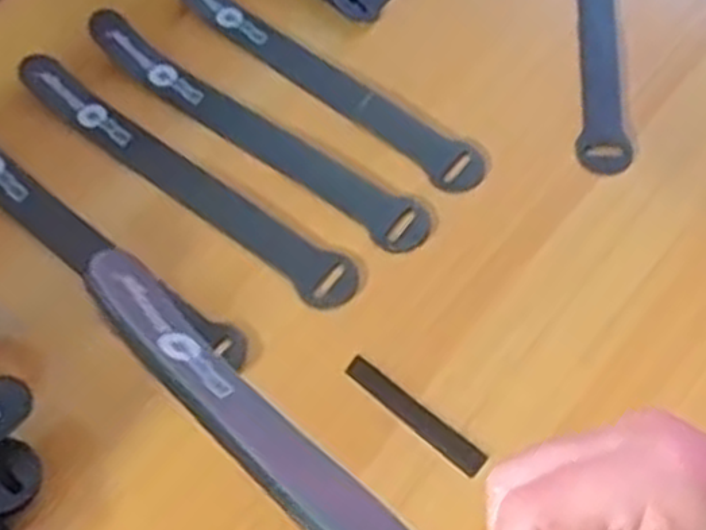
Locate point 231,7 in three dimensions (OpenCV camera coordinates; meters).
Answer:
(-0.063, -0.138, 0.515)

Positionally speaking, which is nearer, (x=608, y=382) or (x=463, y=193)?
(x=608, y=382)

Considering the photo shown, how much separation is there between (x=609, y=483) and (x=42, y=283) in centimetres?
30.6

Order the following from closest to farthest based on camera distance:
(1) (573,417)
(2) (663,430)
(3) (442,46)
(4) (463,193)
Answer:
(2) (663,430) < (1) (573,417) < (4) (463,193) < (3) (442,46)

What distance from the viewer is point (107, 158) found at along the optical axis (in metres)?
0.481

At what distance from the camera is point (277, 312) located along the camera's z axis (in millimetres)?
430

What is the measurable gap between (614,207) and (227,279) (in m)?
0.182

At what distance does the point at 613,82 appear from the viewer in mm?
466

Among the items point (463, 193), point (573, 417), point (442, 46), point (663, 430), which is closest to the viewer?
point (663, 430)

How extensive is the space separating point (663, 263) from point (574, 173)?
0.064 m

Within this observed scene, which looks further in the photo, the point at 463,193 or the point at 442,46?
the point at 442,46

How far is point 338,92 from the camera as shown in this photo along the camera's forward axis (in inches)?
18.98

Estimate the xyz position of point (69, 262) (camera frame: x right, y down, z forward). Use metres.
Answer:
(-0.127, -0.002, 0.458)

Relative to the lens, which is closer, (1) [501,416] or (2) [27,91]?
(1) [501,416]

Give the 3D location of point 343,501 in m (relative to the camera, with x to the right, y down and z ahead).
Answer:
(-0.002, 0.066, 0.273)

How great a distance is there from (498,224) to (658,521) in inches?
8.74

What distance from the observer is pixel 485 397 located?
1.302 feet

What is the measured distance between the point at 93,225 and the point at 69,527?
136mm

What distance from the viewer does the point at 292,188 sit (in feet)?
1.498

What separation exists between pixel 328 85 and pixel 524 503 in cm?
29.8

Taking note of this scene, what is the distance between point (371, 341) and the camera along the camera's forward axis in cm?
41.5

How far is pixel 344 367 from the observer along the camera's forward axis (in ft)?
1.354

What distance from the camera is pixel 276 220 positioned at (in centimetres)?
44.9
